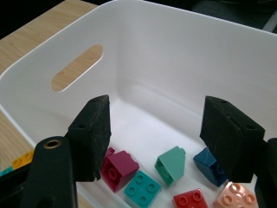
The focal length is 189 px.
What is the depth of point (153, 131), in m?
0.277
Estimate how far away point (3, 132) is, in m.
0.311
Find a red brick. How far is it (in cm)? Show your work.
Pixel: (191, 199)
Endpoints: (173, 198), (203, 198)
Span in pixels = 203 - 173 = 30 px
Physical span: about 3.2 cm
Depth = focal length * physical span / span in pixels = 189 * 3.2 / 30 = 20.2 cm
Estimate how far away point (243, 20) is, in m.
1.474
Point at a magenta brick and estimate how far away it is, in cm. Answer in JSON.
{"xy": [119, 168], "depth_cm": 21.9}
